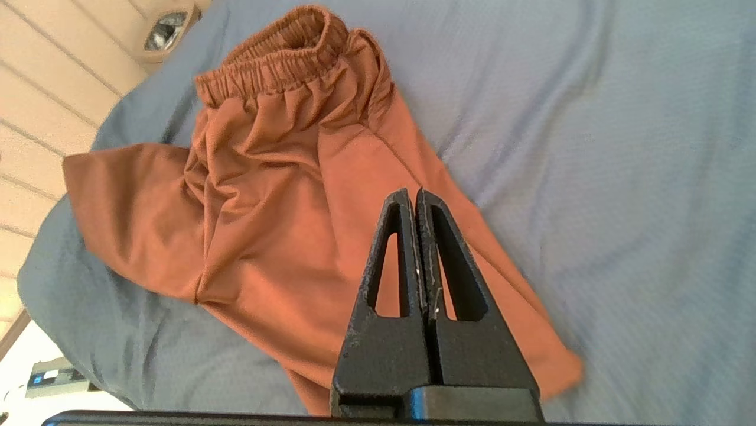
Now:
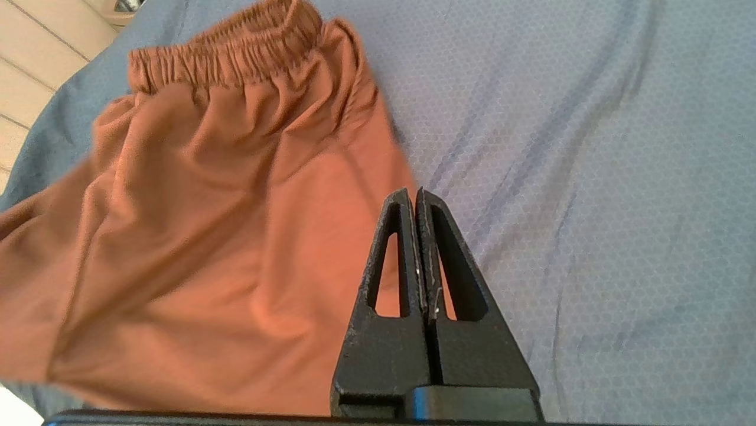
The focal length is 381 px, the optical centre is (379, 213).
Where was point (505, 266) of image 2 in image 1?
[498, 218]
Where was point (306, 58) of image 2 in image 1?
[334, 65]
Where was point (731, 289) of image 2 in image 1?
[677, 223]
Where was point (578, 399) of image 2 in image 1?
[561, 316]
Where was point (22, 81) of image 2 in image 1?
[64, 110]
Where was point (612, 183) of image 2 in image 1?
[580, 151]
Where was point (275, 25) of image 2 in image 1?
[307, 38]
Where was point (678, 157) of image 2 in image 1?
[631, 128]
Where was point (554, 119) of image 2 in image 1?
[532, 105]
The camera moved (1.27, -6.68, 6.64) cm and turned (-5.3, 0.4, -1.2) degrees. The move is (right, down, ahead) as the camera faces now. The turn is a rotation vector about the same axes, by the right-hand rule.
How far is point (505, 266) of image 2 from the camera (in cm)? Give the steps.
Match in image 1: (498, 218)
Lens distortion: small
Without the rotation = (498, 218) rotated by (5.3, -0.4, 1.2) degrees = (496, 185)
Shift in y = 185 - 266 = -81 px
Pixels from centre = 185 - 213 = -28 px
Depth = (focal length * move down - pixels from centre * move ahead) / shift = (381 * (-6.68) - (-28) * 6.64) / (-81) = (-2545.08 - (-185.92)) / (-81) = -2359.16 / (-81) = 29.1 cm
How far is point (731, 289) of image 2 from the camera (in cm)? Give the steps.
Match in image 1: (677, 223)
Lens distortion: too large to triangulate
Depth ≈ 25.2 cm
